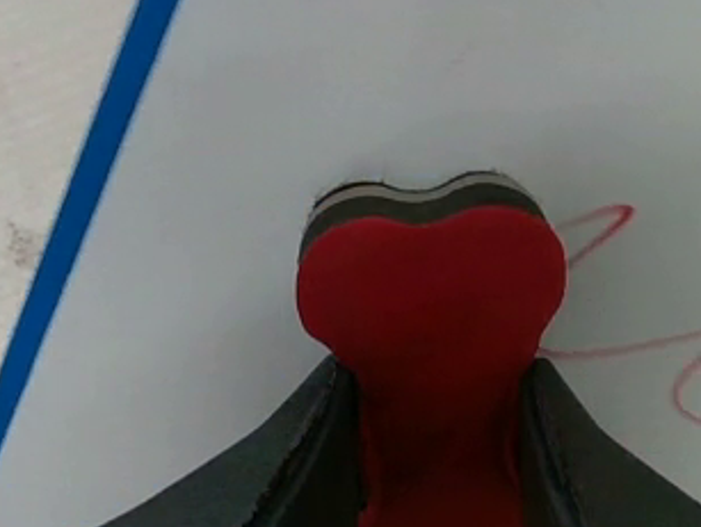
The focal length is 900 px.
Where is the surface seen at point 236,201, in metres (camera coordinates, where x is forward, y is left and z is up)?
(0.154, 0.019, 0.010)

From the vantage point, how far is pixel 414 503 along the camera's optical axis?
14.2cm

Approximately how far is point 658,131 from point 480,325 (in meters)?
0.04

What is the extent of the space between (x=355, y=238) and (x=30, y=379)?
0.293 feet

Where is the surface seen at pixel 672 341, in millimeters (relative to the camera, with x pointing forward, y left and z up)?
(144, -54, -13)

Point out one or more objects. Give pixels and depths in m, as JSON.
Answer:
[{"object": "red-backed eraser", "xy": [432, 318], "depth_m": 0.130}]

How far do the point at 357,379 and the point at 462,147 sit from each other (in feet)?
0.13

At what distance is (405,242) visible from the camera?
126 mm

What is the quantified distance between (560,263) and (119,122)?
7.6 centimetres

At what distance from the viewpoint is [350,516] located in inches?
4.77

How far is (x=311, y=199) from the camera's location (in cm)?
15.1

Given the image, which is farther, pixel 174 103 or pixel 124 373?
pixel 124 373

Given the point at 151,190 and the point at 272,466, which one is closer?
the point at 272,466

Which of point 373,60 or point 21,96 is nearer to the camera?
point 373,60

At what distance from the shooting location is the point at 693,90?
12.6 cm

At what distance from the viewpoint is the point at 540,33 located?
0.424 feet

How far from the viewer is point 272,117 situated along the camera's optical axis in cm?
14.5

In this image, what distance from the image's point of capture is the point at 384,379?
13.5 cm
